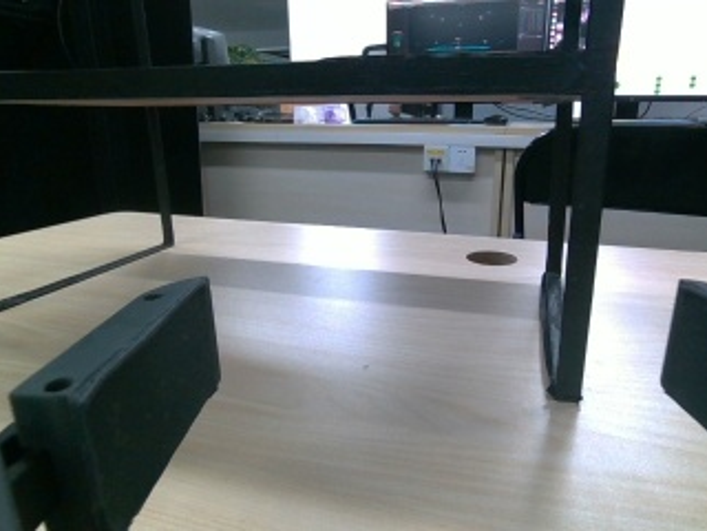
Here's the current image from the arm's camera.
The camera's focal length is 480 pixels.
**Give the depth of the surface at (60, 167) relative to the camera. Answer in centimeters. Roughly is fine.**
154 centimeters

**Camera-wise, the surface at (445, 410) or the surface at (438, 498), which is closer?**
The surface at (438, 498)

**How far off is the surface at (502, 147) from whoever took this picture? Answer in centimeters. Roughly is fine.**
152 centimeters

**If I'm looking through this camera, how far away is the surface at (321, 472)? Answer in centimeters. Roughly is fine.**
24 centimeters

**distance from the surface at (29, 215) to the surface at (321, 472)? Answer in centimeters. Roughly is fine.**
155 centimeters

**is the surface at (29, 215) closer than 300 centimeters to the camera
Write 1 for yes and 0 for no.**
1

